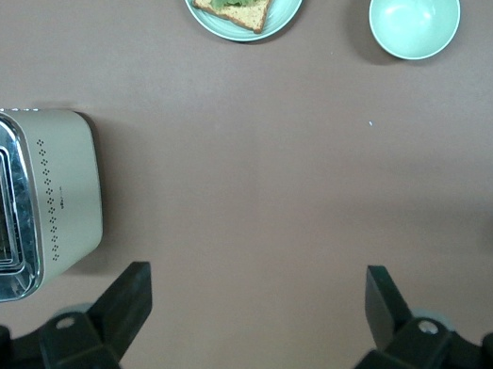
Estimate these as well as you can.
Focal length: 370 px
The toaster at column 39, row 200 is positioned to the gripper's left.
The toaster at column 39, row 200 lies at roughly 47.1 centimeters from the camera.
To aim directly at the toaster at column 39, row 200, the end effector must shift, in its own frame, down.
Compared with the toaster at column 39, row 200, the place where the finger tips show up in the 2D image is lower.
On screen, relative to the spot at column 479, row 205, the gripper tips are lower.
